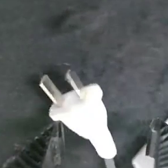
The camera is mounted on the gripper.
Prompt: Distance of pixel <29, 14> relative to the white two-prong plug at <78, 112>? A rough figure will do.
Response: 45 mm.

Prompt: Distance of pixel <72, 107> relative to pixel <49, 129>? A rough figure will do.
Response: 15 mm.

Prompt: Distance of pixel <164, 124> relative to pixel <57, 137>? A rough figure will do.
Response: 50 mm.

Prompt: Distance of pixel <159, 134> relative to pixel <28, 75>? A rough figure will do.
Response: 63 mm.

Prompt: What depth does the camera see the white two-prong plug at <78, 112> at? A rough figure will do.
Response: 115 mm.

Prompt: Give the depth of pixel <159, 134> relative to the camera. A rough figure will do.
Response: 115 mm.

